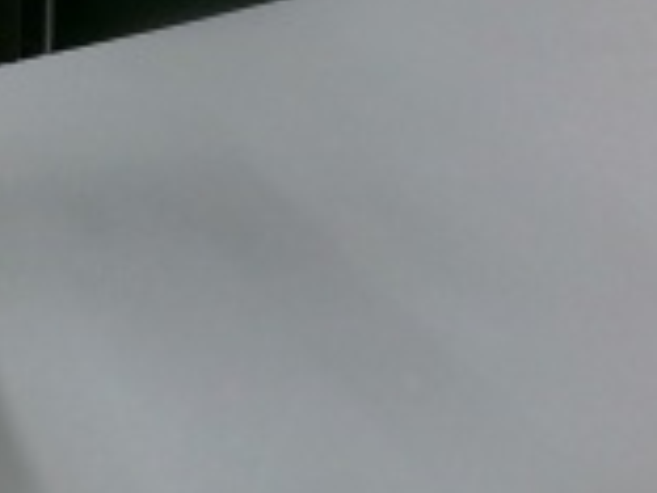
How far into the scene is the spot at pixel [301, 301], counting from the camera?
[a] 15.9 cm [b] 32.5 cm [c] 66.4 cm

b

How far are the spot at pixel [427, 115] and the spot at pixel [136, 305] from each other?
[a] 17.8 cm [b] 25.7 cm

a

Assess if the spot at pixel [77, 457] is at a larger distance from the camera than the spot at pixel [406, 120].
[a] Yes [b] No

b

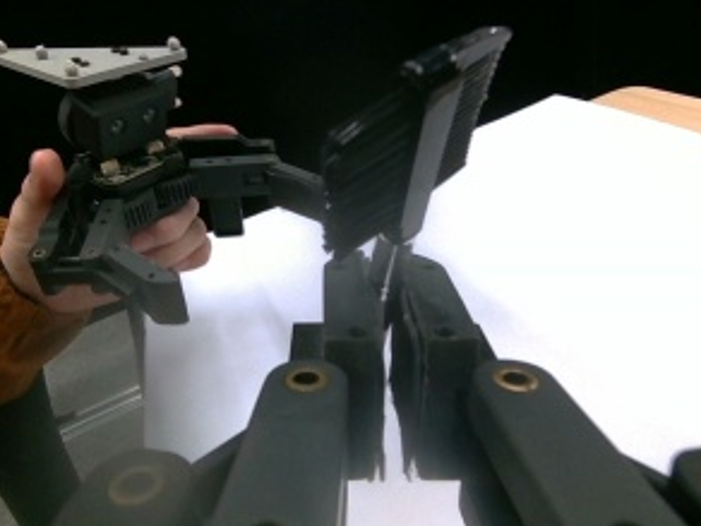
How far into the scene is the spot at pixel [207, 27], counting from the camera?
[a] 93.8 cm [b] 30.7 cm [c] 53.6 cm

a

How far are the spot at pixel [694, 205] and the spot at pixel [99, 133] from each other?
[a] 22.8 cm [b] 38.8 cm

b

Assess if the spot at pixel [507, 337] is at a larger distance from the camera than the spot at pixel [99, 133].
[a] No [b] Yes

b

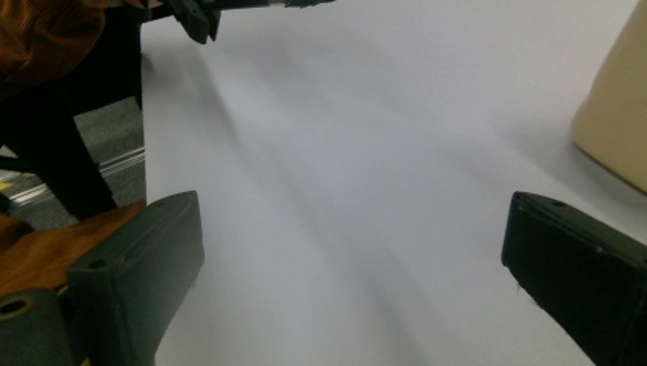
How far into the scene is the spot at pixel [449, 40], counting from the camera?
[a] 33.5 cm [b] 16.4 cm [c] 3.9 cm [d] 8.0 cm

a

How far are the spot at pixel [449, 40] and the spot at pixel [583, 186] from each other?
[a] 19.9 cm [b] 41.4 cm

a

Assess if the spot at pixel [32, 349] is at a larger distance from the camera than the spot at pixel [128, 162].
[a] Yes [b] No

b

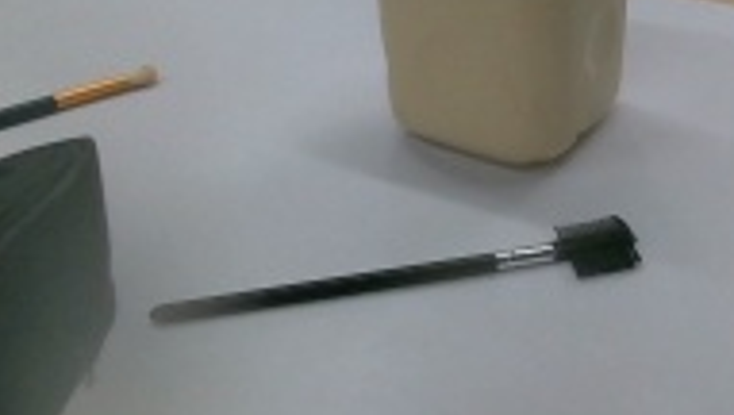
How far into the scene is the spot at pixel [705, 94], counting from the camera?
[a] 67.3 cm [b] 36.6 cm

b

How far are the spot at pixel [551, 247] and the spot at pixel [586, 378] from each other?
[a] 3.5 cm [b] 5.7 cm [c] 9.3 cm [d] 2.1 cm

b

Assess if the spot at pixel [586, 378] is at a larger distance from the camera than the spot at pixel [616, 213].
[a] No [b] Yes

a

